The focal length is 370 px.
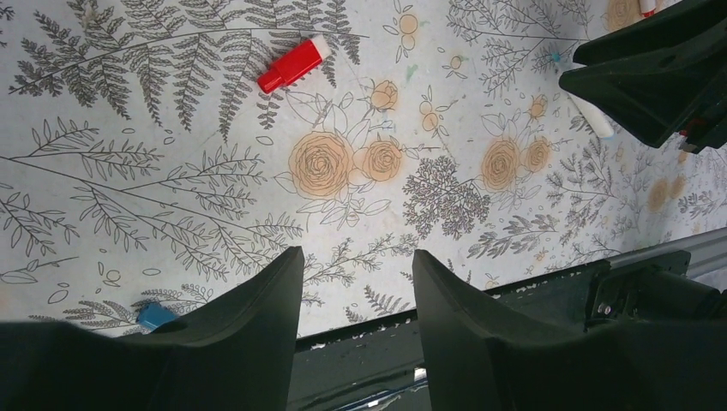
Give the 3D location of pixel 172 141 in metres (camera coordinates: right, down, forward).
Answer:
(-0.093, -0.033, 0.178)

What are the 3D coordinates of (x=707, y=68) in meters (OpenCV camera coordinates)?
(0.177, -0.073, 0.189)

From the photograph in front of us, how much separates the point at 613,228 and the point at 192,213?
15.93 inches

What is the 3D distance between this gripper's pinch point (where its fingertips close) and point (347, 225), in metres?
0.087

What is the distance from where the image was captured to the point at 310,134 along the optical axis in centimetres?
20.9

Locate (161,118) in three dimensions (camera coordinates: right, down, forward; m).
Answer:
(-0.096, -0.043, 0.173)

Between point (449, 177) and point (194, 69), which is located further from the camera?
point (449, 177)

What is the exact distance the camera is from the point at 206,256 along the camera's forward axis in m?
0.199

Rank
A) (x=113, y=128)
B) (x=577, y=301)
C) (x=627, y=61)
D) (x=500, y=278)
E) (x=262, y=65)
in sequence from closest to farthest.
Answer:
(x=113, y=128) → (x=262, y=65) → (x=627, y=61) → (x=500, y=278) → (x=577, y=301)

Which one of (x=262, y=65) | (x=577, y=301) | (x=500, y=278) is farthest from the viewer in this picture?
(x=577, y=301)

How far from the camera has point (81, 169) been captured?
0.164 meters

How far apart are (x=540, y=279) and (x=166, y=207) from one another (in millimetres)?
322

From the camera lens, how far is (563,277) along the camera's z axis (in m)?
0.364

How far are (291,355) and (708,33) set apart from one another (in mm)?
246

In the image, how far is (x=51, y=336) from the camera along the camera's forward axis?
3.3 cm

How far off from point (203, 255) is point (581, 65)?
12.35 inches

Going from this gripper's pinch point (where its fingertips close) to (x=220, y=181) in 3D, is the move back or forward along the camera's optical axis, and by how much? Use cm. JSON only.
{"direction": "forward", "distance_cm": 4.3}

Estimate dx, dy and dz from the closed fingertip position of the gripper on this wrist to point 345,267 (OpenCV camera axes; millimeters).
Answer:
(-11, 20, 94)

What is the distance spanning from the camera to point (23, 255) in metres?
0.162

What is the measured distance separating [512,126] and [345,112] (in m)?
0.139

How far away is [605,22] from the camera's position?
29.7 centimetres

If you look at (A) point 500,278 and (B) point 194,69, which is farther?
(A) point 500,278

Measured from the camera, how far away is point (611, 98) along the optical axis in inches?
9.76

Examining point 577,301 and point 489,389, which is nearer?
point 489,389

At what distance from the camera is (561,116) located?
302 millimetres

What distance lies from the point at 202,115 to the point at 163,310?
0.342 feet

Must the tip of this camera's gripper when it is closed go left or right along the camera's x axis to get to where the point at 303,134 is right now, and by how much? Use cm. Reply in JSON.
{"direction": "left", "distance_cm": 3.3}
